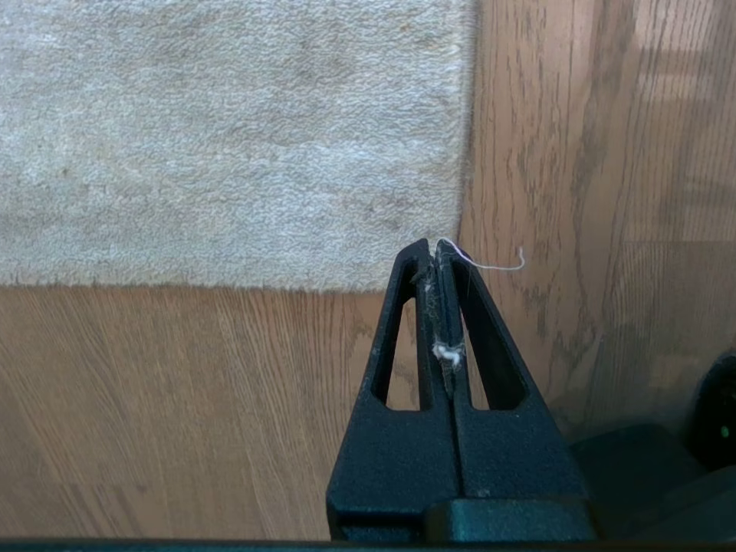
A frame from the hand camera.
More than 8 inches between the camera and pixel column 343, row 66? yes
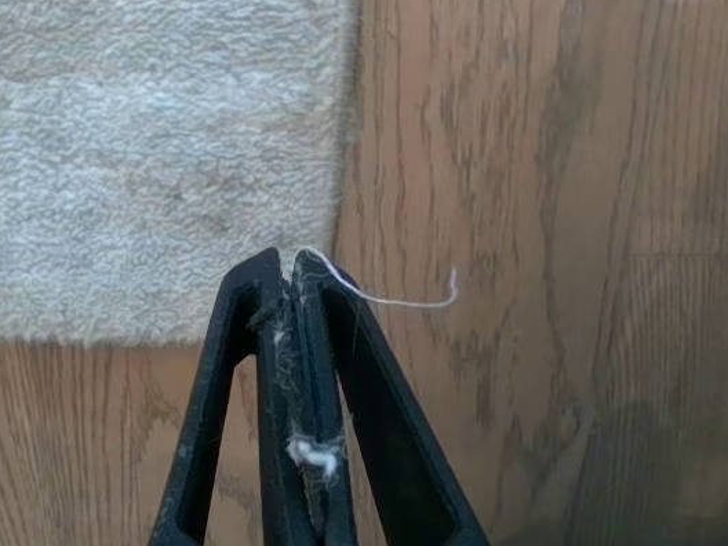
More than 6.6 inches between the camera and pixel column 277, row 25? yes
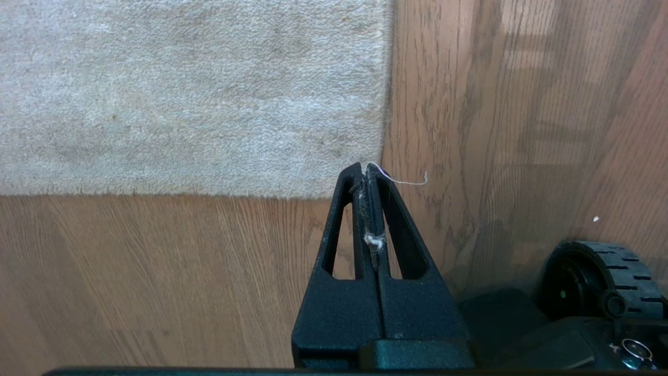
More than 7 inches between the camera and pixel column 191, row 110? yes
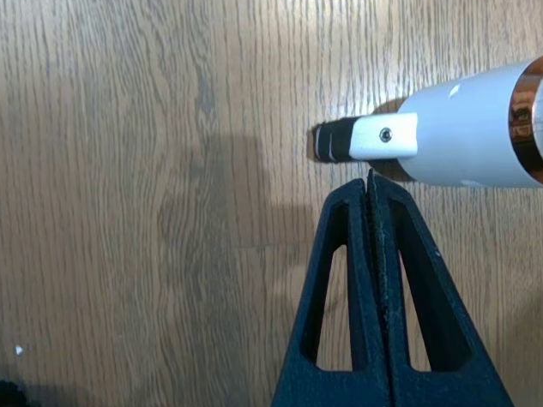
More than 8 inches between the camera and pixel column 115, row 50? yes
